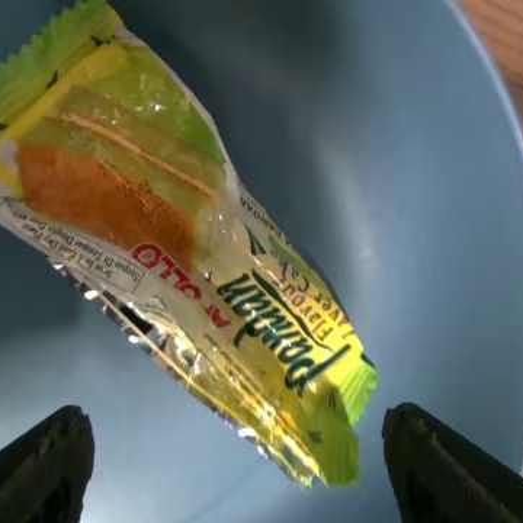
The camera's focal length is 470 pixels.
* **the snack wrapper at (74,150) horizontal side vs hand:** Left.
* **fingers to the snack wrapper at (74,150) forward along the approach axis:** 2.9 cm.
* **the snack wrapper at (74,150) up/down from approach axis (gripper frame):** 5.0 cm up.
